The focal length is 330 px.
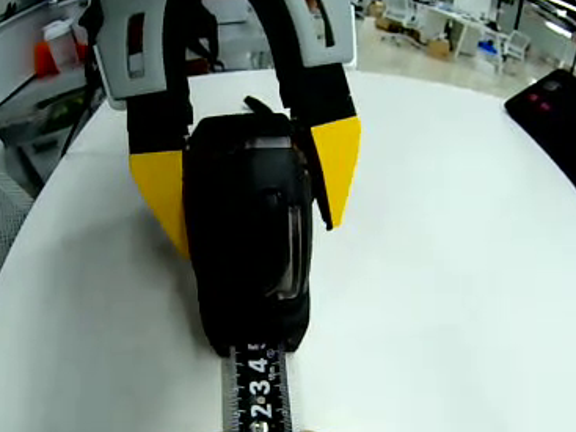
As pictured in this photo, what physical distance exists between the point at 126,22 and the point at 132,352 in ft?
0.49

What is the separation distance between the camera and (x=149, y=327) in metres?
0.15

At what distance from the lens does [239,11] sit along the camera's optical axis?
1.09m

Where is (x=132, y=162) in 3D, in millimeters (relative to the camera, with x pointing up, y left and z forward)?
(24, 63, 125)

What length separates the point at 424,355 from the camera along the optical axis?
14.3 centimetres

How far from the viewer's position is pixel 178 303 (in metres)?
0.16

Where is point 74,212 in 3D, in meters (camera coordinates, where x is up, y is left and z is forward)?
(0.008, 0.164, 0.220)

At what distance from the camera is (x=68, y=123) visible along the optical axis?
111.2 centimetres

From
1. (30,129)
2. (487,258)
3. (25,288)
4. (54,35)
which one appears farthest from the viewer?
(30,129)

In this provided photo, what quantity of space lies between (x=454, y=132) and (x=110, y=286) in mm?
365

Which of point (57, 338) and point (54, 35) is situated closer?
point (57, 338)

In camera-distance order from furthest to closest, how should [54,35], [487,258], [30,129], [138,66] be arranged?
[30,129] > [54,35] > [487,258] > [138,66]

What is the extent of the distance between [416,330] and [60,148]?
56.36 inches

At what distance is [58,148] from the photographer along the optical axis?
1.12 meters

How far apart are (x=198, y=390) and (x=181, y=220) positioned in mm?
75

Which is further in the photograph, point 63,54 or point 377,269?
point 63,54

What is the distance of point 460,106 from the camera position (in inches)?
16.12

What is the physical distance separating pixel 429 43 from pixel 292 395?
4.49 meters

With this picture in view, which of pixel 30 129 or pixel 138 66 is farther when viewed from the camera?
pixel 30 129

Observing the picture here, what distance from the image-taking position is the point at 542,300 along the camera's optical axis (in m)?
0.17

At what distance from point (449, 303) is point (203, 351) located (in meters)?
0.14

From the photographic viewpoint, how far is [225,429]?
11.6cm

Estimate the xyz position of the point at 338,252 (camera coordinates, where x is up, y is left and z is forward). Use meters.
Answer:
(-0.021, -0.030, 0.195)
